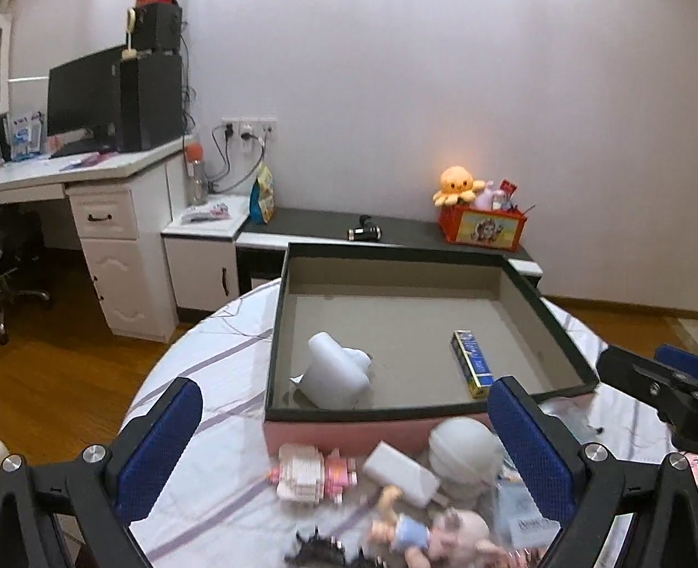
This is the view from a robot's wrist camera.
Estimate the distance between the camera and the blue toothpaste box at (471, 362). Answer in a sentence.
The camera sees the blue toothpaste box at (471, 362) at a depth of 12.0 in.
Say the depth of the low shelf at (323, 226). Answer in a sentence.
The low shelf at (323, 226) appears at a camera distance of 52.5 in.
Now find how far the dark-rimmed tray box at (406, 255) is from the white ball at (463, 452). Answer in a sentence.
The direct distance between the white ball at (463, 452) and the dark-rimmed tray box at (406, 255) works out to 10.6 in.
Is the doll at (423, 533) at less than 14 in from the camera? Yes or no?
yes
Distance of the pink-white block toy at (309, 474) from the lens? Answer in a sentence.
The pink-white block toy at (309, 474) sits 7.8 in from the camera.
